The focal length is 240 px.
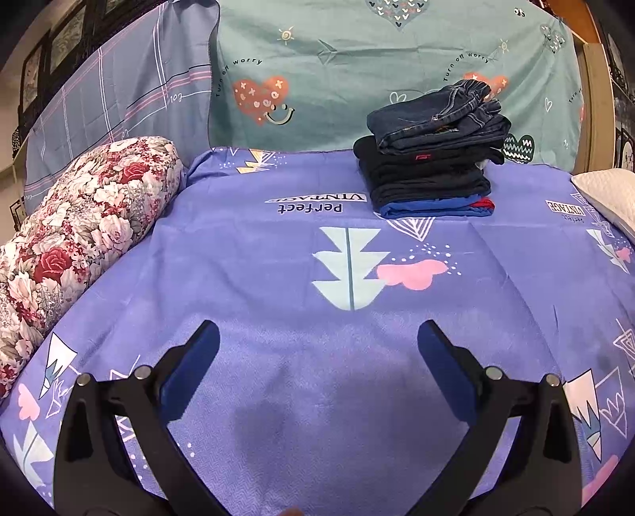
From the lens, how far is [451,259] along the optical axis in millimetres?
287

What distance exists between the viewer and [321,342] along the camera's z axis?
0.213 m

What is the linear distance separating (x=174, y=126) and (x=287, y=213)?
0.487 metres

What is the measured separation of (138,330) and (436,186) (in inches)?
18.01

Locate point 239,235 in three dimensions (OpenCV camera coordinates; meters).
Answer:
(-0.122, -0.027, 0.370)

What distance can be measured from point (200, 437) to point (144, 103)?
83.1 centimetres

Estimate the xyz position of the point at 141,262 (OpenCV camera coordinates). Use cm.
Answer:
(-30.3, 1.8, 33.8)

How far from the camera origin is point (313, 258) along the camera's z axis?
0.317 m

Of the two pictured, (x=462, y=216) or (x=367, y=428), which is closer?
(x=367, y=428)

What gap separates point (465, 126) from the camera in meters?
0.293

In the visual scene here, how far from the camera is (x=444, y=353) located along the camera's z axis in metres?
0.081

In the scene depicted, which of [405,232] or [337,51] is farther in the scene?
[337,51]

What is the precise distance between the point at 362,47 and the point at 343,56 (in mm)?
56

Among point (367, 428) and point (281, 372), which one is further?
point (281, 372)

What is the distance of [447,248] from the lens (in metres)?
0.307

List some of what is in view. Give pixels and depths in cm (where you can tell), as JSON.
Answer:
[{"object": "floral bolster", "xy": [68, 246]}, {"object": "teal heart-print cloth", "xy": [357, 72], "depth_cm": 46.9}, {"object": "purple bed sheet", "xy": [278, 246], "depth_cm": 34.0}, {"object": "white pillow", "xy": [611, 195]}, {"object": "plaid cloth", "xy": [119, 103]}]

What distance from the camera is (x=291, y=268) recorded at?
30.6 centimetres

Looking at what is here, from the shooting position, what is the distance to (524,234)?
306mm
